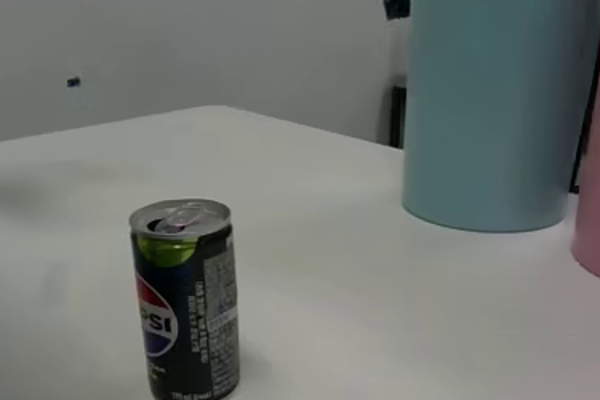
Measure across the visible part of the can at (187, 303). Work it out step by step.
Actual size ≈ 5.0 cm
Edges: (139, 308), (236, 299)
Size in pixels = √((236 - 139)² + (308 - 299)²) = 97 px
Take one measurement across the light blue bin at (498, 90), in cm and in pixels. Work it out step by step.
Actual size ≈ 14.5 cm
Edges: (409, 84), (587, 94)
Size in pixels = √((587 - 409)² + (94 - 84)²) = 178 px
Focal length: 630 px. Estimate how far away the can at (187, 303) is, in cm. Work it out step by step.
Depth = focal length × actual size / size in pixels = 630 × 5.0 / 97 = 32.5 cm
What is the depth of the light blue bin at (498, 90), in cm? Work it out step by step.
Depth = focal length × actual size / size in pixels = 630 × 14.5 / 178 = 51.3 cm
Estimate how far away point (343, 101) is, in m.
1.996
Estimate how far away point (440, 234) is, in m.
0.551
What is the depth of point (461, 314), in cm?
42.3
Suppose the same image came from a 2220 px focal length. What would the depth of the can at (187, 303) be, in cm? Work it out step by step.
Depth = focal length × actual size / size in pixels = 2220 × 5.0 / 97 = 114.4 cm
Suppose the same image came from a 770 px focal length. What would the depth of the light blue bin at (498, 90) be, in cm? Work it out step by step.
Depth = focal length × actual size / size in pixels = 770 × 14.5 / 178 = 62.7 cm
